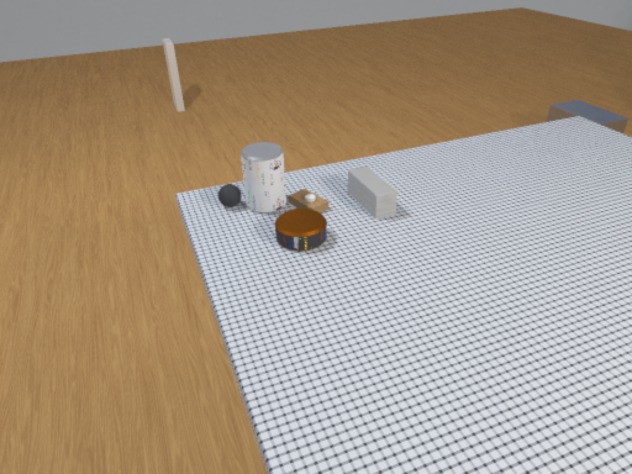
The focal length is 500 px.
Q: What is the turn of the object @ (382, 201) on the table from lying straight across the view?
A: 67 degrees
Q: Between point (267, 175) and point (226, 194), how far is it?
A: 90 mm
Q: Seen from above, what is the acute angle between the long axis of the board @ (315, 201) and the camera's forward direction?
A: 40 degrees
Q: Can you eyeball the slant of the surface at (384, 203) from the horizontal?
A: 90 degrees
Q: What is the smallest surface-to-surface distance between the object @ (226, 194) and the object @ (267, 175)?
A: 8 mm
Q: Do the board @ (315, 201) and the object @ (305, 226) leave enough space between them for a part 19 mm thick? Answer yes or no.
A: yes
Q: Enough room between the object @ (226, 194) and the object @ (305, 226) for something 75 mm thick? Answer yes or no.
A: yes
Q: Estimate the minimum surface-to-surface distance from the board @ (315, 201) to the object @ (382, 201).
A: 58 mm
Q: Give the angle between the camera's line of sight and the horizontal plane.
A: 33 degrees
